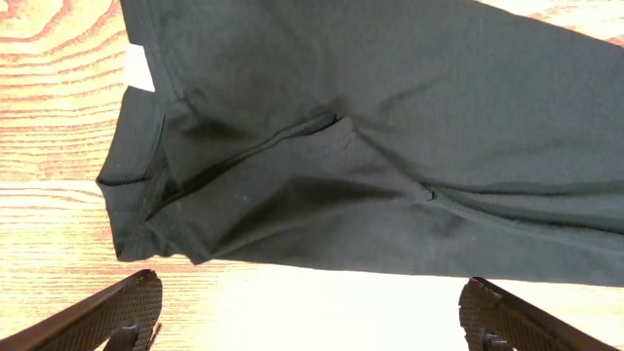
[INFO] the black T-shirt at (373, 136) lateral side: right
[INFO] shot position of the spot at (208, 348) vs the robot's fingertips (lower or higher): lower
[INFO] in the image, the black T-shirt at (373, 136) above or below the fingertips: above
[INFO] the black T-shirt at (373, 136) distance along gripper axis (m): 0.151
